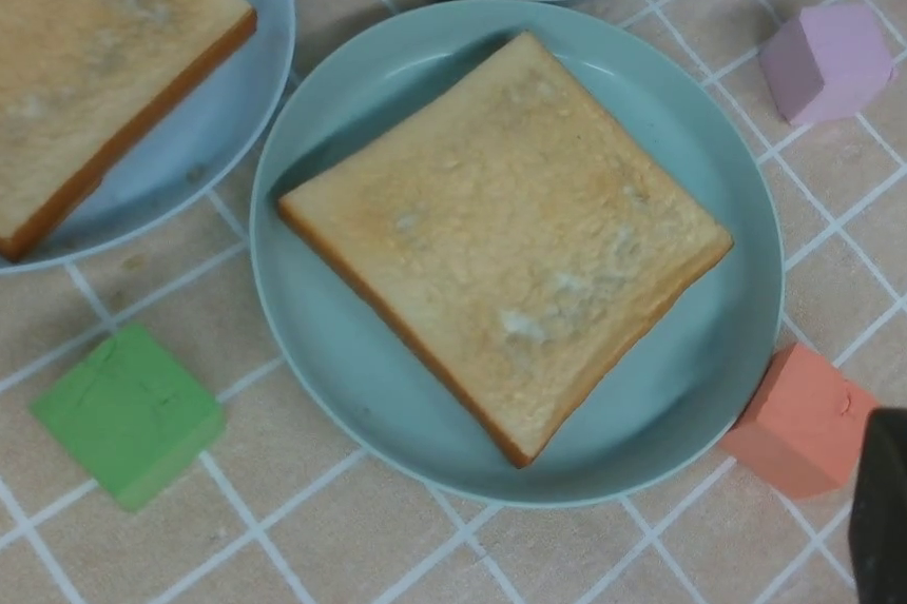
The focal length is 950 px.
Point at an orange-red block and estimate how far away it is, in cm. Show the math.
Position in the image: (798, 420)
Opposite edges: (769, 484), (841, 372)
Apparent span = √((841 − 769)² + (484 − 372)²) = 133 px
Actual span ≈ 4.6 cm
Distance from the camera = focal length × actual span ÷ apparent span = 950 × 4.6 ÷ 133 = 32.9 cm
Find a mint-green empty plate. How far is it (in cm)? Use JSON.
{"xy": [722, 167], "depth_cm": 36.7}
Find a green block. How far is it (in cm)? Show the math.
Position in the image: (128, 414)
Opposite edges: (80, 362), (185, 469)
Apparent span = √((185 − 80)² + (469 − 362)²) = 150 px
Actual span ≈ 4.2 cm
Distance from the camera = focal length × actual span ÷ apparent span = 950 × 4.2 ÷ 150 = 26.6 cm
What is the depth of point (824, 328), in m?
0.36
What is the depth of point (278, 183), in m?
0.32
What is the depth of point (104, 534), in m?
0.27
